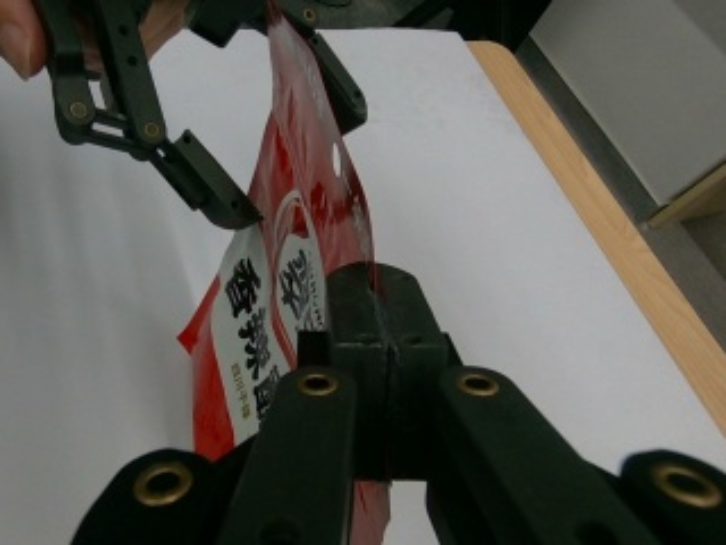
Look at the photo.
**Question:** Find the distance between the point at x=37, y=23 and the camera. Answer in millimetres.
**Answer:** About 153 mm.

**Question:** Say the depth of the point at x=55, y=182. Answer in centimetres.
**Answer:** Roughly 32.6 cm from the viewpoint.

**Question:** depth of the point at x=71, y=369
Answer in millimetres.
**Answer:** About 272 mm.

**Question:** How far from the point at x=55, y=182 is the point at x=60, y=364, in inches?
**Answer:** The distance is about 5.3 in.

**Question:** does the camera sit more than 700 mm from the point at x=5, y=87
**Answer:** No.

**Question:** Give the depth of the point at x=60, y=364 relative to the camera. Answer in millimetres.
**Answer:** Estimated at 271 mm.

